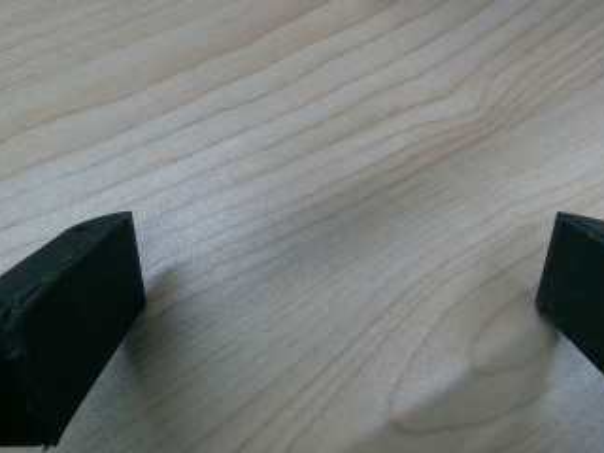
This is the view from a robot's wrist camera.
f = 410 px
(1) Depth estimate for the spot at 548,125, please.
A: 115 mm B: 232 mm
Solution: A
(2) Estimate the camera's range to the spot at 133,131.
A: 65 mm B: 116 mm C: 36 mm
Solution: B
(3) From the camera's point of view, which is nearer: the spot at 182,168 or the spot at 240,406?
A: the spot at 240,406 B: the spot at 182,168
Solution: A
(4) Which of the spot at 595,59 and the spot at 535,325 is at the front, depth-wise?
A: the spot at 595,59 B: the spot at 535,325
Solution: B
(5) Guess how far the spot at 504,276 is from the lens.
A: 98 mm B: 51 mm C: 14 mm D: 26 mm
Solution: A
